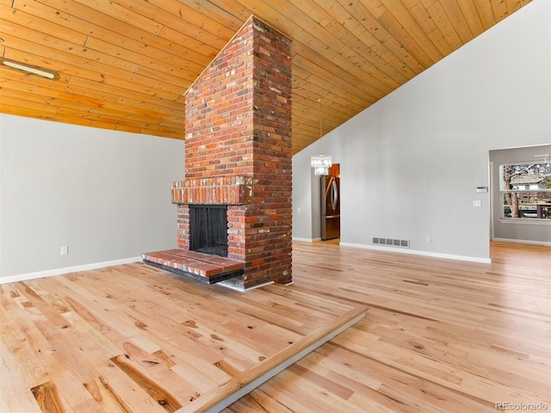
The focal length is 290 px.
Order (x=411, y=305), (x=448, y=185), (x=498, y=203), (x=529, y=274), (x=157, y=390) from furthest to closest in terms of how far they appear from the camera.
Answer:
(x=498, y=203)
(x=448, y=185)
(x=529, y=274)
(x=411, y=305)
(x=157, y=390)

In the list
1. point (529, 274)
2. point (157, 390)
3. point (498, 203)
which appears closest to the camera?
point (157, 390)

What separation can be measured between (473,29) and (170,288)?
20.4 ft

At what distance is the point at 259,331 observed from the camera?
7.64ft

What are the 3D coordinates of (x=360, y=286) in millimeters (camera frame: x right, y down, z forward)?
(1110, 1054, 3818)

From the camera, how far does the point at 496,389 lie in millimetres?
1771

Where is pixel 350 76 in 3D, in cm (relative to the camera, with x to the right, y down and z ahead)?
(130, -226, 505)

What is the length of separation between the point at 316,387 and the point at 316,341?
0.45m

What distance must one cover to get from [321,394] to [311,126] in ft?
18.5

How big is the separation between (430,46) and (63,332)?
20.7ft

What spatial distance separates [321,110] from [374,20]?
219cm

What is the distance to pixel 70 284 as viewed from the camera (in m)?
3.80

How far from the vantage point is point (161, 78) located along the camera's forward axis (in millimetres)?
3980

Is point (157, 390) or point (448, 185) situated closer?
point (157, 390)

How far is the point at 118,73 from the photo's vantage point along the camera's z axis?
3.67 m

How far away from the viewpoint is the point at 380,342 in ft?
7.72

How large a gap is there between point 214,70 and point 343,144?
3.95 m

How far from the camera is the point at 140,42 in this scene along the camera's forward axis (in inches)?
131

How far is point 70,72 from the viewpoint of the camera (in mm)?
3475

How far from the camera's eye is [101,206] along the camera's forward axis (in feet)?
15.8

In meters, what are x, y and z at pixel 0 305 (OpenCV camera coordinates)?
(-2.86, 1.03, 3.03)

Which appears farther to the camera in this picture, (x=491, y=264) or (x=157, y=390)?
(x=491, y=264)

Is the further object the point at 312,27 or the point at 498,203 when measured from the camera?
the point at 498,203
